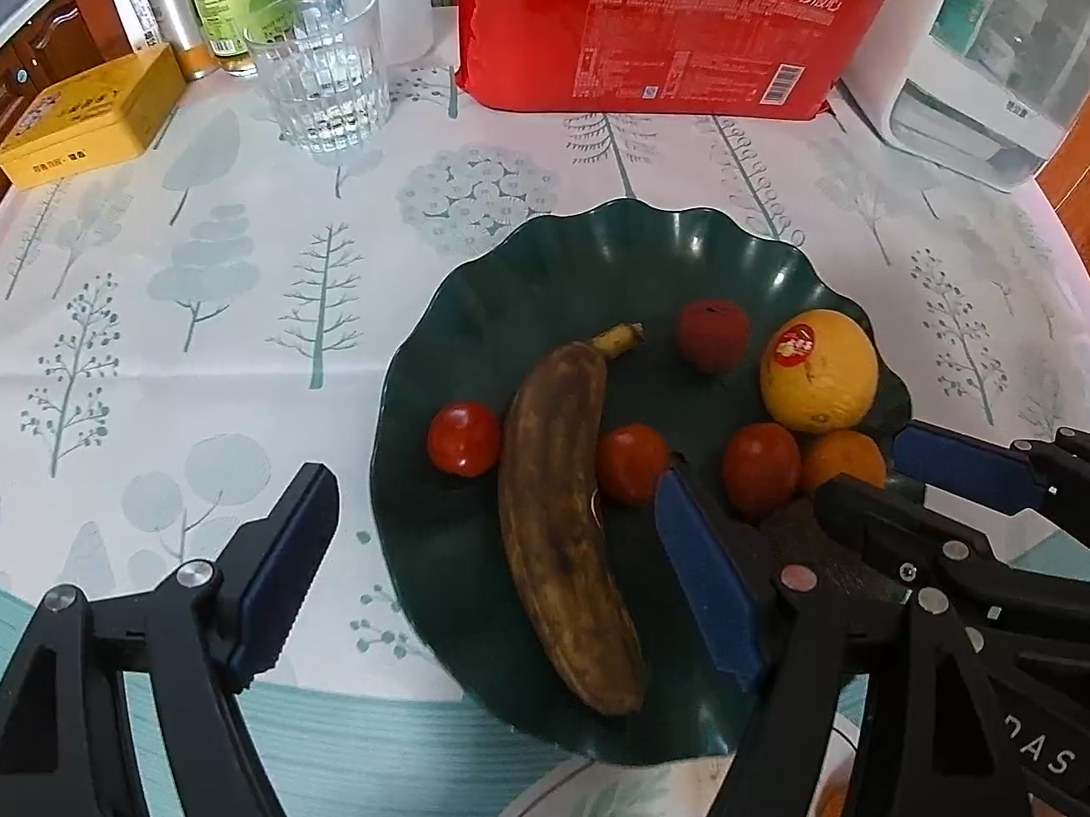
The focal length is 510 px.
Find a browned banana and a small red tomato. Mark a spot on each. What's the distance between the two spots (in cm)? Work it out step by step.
Browned banana: pixel (546, 465), depth ≈ 16.7 cm
Small red tomato: pixel (463, 442), depth ≈ 18.1 cm
Gap across the image ≈ 2.9 cm
Depth gap = 18.1 − 16.7 = 1.4 cm
Straight-line distance = √(gap across the image² + depth gap²) = √(2.9² + 1.4²) = 3.2 cm
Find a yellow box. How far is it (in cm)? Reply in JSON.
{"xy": [102, 115], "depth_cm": 27.2}
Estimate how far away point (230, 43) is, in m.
0.320
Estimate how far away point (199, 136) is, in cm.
31.7
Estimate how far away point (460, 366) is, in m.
0.208
